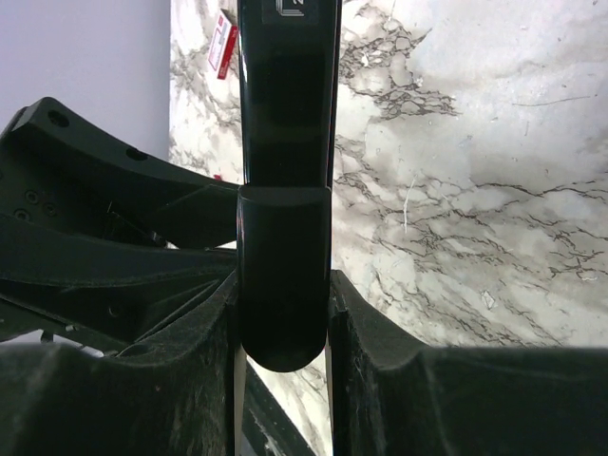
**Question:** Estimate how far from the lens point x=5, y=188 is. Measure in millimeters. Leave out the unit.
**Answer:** 141

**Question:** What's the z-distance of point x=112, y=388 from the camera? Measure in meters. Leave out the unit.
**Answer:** 0.047

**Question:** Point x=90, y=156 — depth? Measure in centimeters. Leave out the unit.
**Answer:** 15.5

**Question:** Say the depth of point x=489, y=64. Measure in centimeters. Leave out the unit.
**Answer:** 21.0

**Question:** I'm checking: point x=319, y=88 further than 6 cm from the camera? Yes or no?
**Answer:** Yes

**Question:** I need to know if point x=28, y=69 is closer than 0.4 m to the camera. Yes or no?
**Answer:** No

